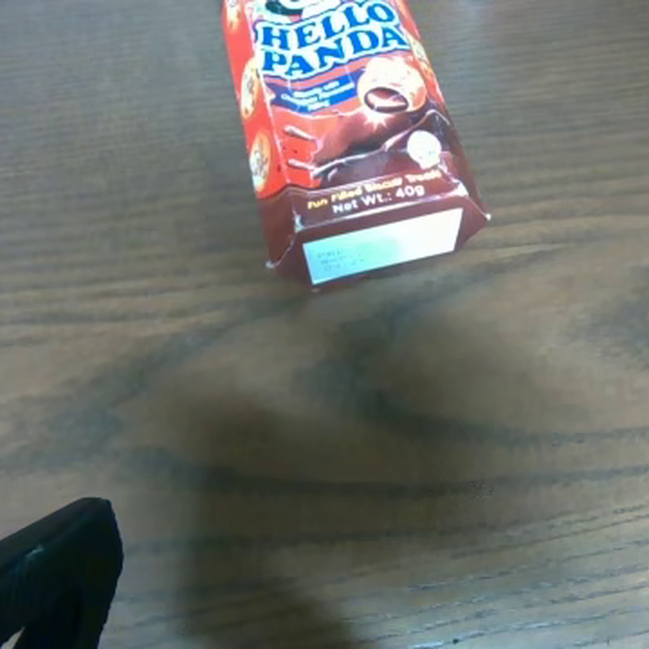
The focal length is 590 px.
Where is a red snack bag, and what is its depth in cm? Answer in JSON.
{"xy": [361, 173], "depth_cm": 19.2}
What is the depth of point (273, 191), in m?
0.20
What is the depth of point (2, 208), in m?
0.23
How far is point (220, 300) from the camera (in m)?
0.22
